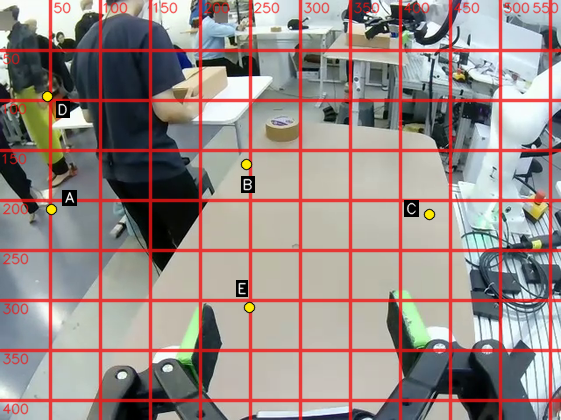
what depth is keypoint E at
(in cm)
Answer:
roughly 52.9 centimeters
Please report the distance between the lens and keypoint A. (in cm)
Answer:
roughly 229.0 centimeters
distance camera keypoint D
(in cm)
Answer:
roughly 258.8 centimeters
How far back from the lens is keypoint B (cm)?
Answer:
roughly 87.8 centimeters
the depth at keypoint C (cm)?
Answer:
roughly 68.6 centimeters
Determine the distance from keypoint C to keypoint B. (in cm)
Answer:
roughly 50.3 centimeters
